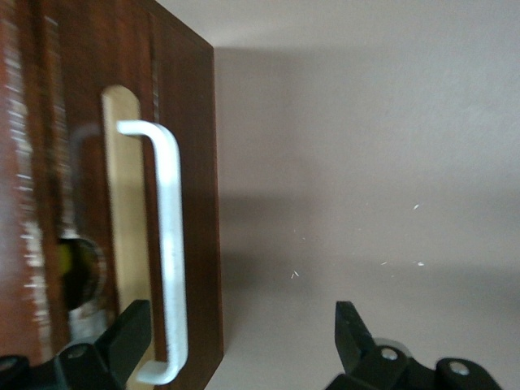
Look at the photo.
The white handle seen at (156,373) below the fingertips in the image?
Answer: Yep.
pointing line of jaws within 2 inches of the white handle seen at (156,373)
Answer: nope
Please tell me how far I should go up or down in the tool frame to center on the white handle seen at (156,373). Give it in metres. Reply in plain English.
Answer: The up/down offset of the white handle seen at (156,373) from the tool axis, in the gripper frame, is 0.054 metres down.
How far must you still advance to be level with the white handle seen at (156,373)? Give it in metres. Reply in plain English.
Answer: Along the tool axis, the white handle seen at (156,373) sits beyond the tool tip by 0.033 metres.
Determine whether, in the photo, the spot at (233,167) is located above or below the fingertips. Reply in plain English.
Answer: The spot at (233,167) appears above the fingertips in the photo.
